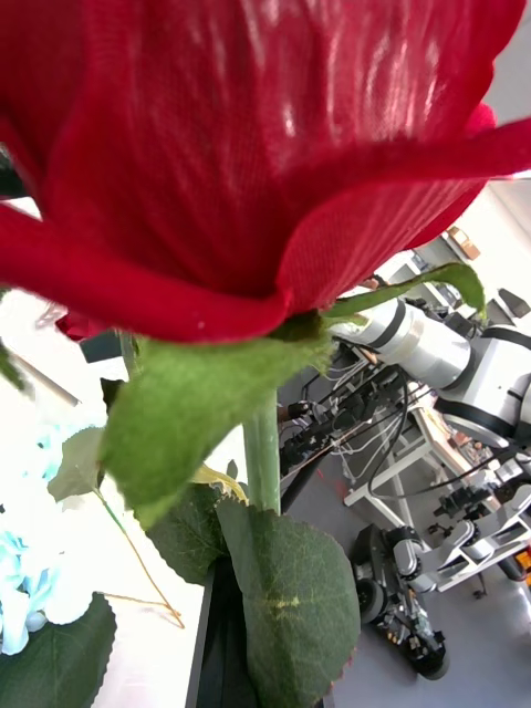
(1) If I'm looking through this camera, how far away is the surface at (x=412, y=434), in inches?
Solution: Approximately 136.3in
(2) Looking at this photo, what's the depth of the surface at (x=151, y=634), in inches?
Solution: Approximately 18.1in
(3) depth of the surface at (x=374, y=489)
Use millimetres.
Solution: Approximately 2941mm
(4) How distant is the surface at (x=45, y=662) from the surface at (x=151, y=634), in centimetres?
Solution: Approximately 19.2cm
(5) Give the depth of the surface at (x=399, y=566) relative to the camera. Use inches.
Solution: Approximately 88.0in
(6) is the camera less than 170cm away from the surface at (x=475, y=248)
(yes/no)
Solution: No
